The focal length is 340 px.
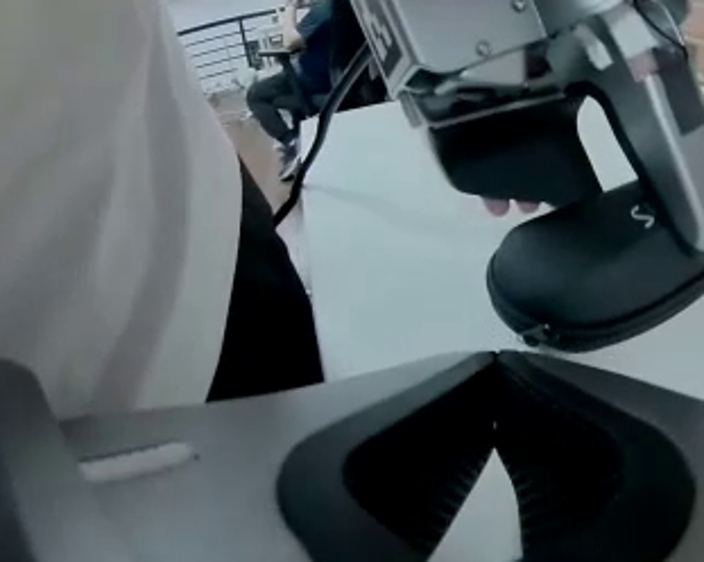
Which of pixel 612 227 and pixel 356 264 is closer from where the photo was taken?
pixel 612 227

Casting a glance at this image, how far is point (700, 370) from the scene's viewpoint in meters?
0.102

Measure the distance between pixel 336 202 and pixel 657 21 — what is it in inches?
9.71

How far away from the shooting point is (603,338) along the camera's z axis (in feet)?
0.353

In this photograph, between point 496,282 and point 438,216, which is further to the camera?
point 438,216

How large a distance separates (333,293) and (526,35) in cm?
16.6

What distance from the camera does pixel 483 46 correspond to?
90 mm

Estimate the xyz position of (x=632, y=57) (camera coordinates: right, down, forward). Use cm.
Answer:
(9.0, -7.4, 7.2)

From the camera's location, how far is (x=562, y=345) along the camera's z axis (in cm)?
11.7

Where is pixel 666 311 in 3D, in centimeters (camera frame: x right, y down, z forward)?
(11.5, 2.0, 9.7)

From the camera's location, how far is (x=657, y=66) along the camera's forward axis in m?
0.068

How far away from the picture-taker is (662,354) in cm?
11.5

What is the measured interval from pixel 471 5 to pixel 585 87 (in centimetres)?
6.3

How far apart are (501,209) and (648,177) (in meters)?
0.088

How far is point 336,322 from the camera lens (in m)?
0.194

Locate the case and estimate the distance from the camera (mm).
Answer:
[619,257], 104 mm

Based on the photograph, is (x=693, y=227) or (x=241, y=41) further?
(x=241, y=41)

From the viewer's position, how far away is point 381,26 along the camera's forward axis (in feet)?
0.340
